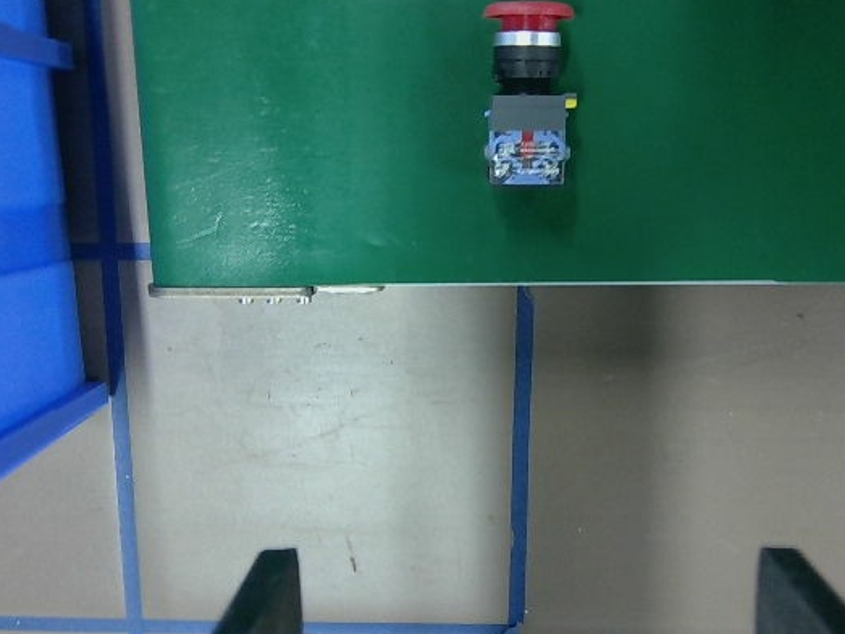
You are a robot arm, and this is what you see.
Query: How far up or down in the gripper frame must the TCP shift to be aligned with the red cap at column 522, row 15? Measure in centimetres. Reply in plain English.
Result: The TCP, moving up or down in the gripper's frame to center on the red cap at column 522, row 15, needs to go 16.2 cm up.
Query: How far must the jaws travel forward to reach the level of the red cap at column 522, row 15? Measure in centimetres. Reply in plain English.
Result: The forward distance from the fingertips along the gripper's axis to the red cap at column 522, row 15 is 19.6 cm.
